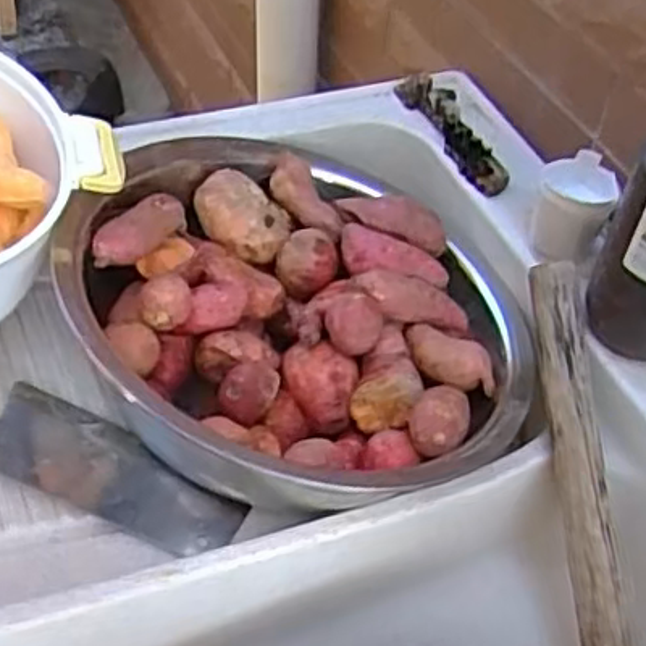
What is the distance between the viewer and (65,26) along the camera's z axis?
7.778ft

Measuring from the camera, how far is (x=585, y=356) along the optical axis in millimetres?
630

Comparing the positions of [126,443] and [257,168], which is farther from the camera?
[257,168]

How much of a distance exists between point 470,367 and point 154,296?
9.05 inches

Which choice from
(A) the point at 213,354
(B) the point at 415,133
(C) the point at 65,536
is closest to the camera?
(C) the point at 65,536

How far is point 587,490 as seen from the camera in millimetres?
622

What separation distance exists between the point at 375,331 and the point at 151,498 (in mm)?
197

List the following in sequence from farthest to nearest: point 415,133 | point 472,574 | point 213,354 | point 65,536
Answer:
point 415,133 → point 472,574 → point 213,354 → point 65,536

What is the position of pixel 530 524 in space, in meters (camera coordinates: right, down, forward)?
(0.163, 0.158, 0.714)

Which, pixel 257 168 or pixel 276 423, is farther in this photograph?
pixel 257 168

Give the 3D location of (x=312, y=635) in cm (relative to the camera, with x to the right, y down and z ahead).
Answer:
(-0.8, 22.9, 67.1)

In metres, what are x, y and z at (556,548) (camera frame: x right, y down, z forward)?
(0.183, 0.177, 0.714)

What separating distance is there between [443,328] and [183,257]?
202 mm

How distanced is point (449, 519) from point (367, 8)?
633mm

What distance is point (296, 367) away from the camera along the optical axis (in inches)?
26.20

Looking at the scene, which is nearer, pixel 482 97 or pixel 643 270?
pixel 643 270

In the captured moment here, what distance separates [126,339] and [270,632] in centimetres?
22.8

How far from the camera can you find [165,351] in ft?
2.155

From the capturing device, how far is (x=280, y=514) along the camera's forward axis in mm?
611

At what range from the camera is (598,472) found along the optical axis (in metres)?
0.624

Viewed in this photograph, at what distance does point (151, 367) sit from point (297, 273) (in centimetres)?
14.3

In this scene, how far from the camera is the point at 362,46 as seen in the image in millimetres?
1052

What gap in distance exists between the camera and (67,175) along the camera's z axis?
0.592 meters
